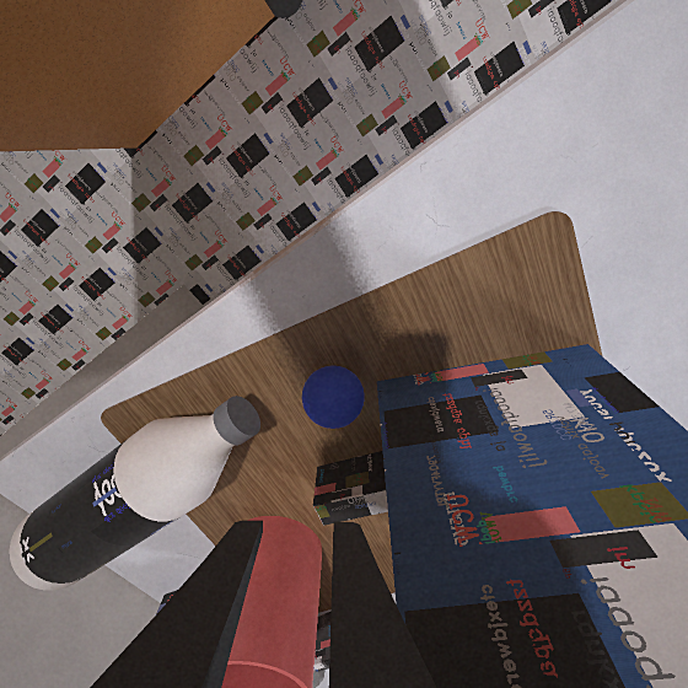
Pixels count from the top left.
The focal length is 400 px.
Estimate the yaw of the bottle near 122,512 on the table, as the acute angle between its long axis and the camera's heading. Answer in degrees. 49 degrees.
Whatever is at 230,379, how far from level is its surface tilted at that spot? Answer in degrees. 0 degrees.
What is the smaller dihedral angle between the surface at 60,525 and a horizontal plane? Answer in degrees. 38 degrees.
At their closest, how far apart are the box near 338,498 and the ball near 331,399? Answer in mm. 53 millimetres.
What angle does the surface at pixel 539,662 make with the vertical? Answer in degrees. 0 degrees.
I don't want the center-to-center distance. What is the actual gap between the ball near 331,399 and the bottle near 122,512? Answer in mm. 33 millimetres.
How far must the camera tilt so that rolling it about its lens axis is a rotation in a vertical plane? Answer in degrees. 63 degrees.
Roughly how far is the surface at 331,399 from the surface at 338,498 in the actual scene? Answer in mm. 88 millimetres.
